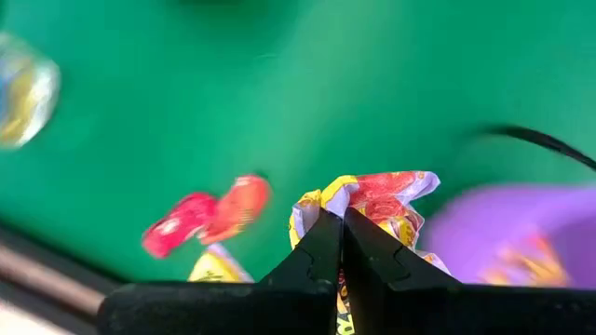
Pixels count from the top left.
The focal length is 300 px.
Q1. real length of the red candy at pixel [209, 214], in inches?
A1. 3.4 in

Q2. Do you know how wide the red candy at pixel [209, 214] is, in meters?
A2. 0.031 m

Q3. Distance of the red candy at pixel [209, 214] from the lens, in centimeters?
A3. 29.3 cm

